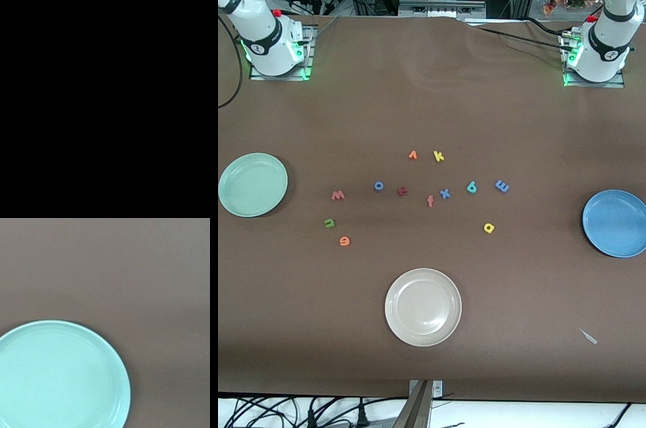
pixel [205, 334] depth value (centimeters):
53
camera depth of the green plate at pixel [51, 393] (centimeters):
52
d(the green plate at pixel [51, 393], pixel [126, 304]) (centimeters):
15
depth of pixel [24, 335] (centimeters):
49
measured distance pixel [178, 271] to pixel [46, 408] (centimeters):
24
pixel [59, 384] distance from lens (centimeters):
52
